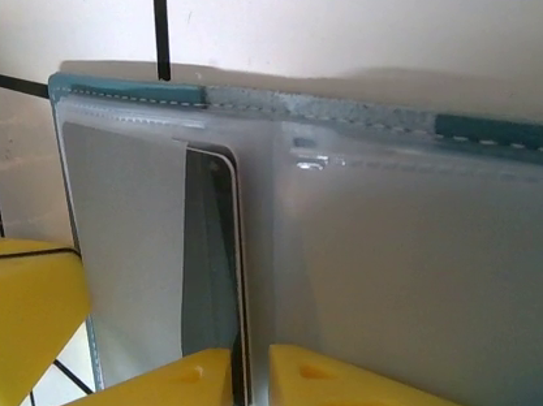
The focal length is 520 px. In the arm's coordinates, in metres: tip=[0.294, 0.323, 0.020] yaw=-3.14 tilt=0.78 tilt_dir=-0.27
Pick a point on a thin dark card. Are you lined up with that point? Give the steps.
Thin dark card: at (210, 257)
Where the gripper would land, going straight down: (253, 372)
Error right in the picture ≈ -0.009 m
Error up in the picture ≈ 0.020 m
Picture right, in the arm's axes = (cos(yaw), sin(yaw)) = (cos(-3.14), sin(-3.14)) = (-1.000, -0.002)
Picture up, in the arm's axes = (-sin(yaw), cos(yaw)) = (0.002, -1.000)
Move = error right × picture right + error up × picture up = -0.009 × (-1.000, -0.002) + 0.020 × (0.002, -1.000) = (0.009, -0.020) m
Goal = tip + move = (0.294, 0.323) + (0.009, -0.020) = (0.303, 0.303) m
Length of the move = √(0.009² + (-0.020)²) = 0.022 m
Lined up (within 0.02 m)? 0.022 ≥ 0.02, so no
